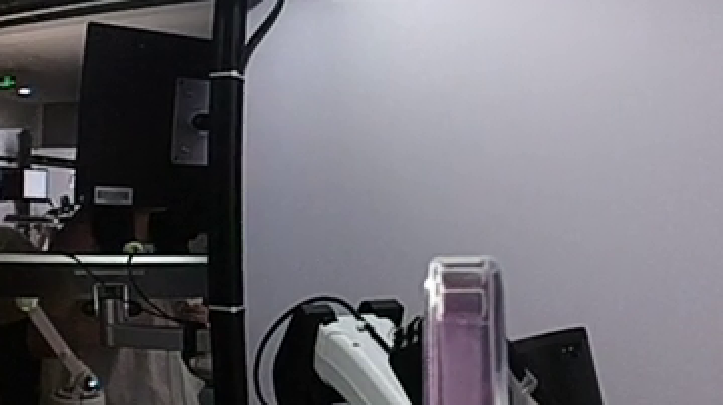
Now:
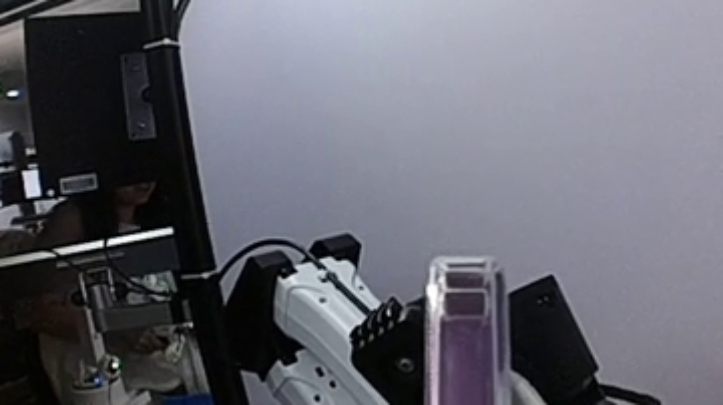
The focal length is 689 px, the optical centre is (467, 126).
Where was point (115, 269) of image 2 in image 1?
[134, 286]
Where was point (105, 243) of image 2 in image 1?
[129, 259]
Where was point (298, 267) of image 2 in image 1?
[340, 317]
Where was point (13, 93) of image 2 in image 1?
[24, 91]
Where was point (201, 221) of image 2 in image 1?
[237, 255]
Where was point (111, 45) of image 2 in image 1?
[168, 65]
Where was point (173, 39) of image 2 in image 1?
[240, 72]
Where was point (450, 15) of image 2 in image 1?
[518, 96]
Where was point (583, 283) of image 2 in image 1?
[605, 371]
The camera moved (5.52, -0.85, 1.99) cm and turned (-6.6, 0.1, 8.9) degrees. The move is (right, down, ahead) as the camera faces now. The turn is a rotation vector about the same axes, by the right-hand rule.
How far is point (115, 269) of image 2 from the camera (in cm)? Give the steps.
Match in image 1: (134, 286)
Lens distortion: too large to triangulate
Estimated depth ≈ 81.1 cm
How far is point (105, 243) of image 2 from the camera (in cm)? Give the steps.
Match in image 1: (129, 259)
Lens distortion: too large to triangulate
Estimated depth ≈ 79.7 cm
